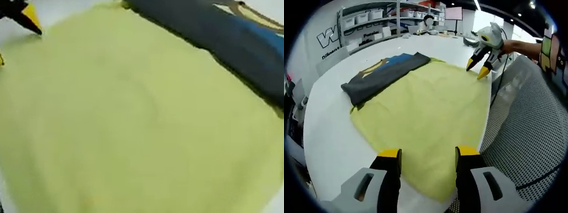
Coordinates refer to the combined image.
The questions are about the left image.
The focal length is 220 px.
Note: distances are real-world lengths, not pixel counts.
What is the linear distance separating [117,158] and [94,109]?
54 mm

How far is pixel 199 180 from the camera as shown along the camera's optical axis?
0.446 feet

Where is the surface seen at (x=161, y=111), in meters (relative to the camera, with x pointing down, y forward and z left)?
(0.004, 0.179, -0.015)

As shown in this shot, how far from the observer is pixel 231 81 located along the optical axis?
8.01 inches

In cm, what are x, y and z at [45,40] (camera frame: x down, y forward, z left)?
(-9.6, 28.4, 13.3)

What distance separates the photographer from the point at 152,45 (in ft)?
0.819

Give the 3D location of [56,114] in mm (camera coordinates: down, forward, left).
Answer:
(6, 183, 74)

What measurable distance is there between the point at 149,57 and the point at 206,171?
0.452ft

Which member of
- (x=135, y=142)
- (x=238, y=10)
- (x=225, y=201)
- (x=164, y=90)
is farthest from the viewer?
(x=238, y=10)

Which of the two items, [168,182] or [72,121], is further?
[72,121]

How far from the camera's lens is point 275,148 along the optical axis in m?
0.149

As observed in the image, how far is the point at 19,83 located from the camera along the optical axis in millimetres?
220

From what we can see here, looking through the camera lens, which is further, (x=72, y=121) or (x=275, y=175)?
(x=72, y=121)

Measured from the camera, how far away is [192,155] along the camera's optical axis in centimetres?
15.0

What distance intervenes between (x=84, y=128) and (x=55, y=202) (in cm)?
6.4

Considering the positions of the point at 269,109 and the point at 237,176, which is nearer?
the point at 237,176

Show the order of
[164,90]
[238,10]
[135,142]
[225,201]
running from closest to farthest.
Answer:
[225,201] < [135,142] < [164,90] < [238,10]

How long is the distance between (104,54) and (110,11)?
12.9 centimetres

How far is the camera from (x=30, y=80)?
0.728 ft

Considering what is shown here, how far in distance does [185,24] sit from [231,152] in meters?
0.196

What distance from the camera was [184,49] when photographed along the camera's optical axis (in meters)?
0.242

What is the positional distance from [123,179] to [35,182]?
65 millimetres

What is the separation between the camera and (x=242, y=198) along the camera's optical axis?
12.3 cm
